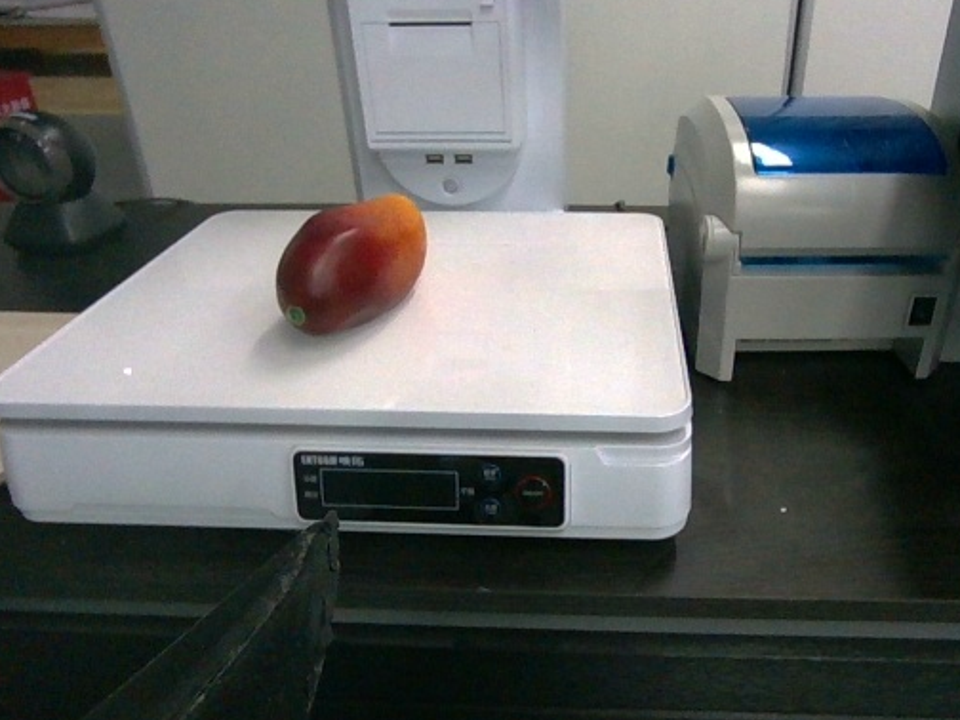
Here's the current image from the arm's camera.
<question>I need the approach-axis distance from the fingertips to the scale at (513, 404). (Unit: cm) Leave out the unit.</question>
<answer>23.1</answer>
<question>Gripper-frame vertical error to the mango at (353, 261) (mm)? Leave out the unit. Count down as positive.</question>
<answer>82</answer>
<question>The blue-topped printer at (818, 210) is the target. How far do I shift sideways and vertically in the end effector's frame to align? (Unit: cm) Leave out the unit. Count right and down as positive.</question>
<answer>(13.7, 8.5)</answer>
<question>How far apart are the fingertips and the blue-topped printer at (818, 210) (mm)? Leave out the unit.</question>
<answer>428</answer>
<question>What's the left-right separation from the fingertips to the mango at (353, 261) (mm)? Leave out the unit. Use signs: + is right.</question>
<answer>-130</answer>
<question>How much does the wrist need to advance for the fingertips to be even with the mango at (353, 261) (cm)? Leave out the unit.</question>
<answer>30.0</answer>
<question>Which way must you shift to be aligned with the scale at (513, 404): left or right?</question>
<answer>left</answer>
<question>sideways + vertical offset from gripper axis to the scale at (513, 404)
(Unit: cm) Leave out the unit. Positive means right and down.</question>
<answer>(-4.2, 12.6)</answer>
